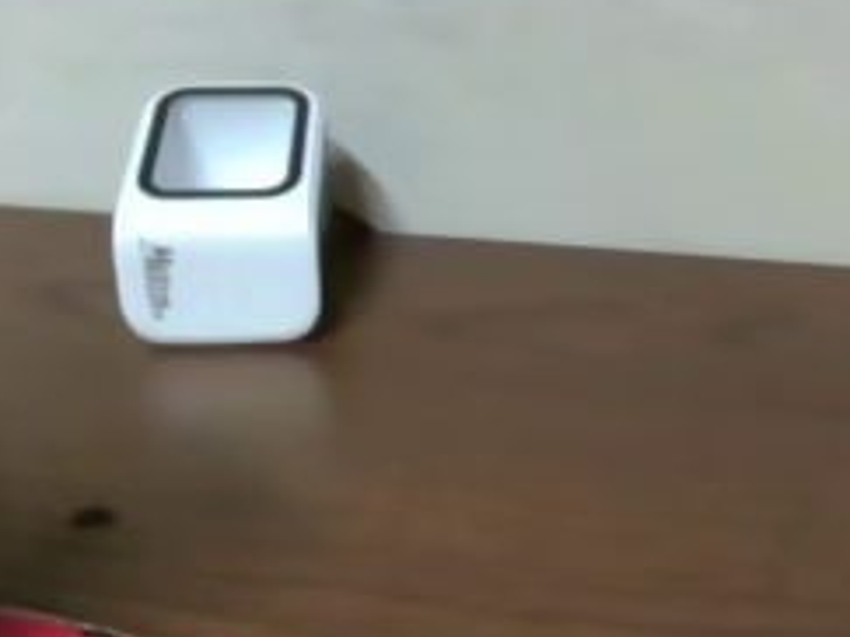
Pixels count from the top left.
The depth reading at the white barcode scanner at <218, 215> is 48 cm.
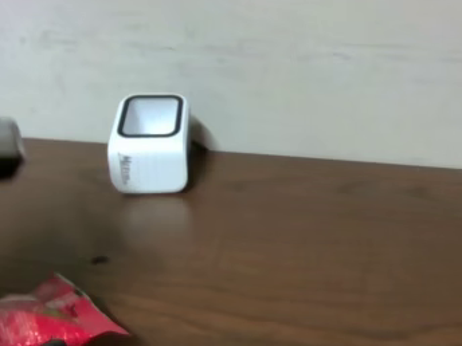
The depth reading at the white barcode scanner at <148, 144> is 48 cm.
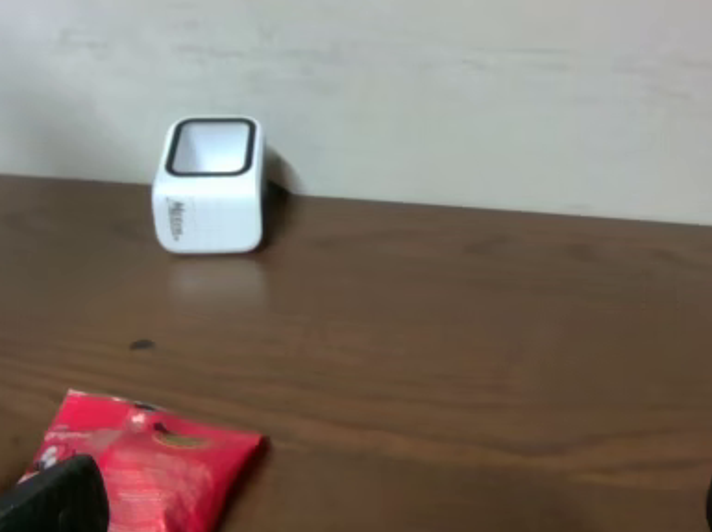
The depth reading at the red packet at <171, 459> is 27 cm.
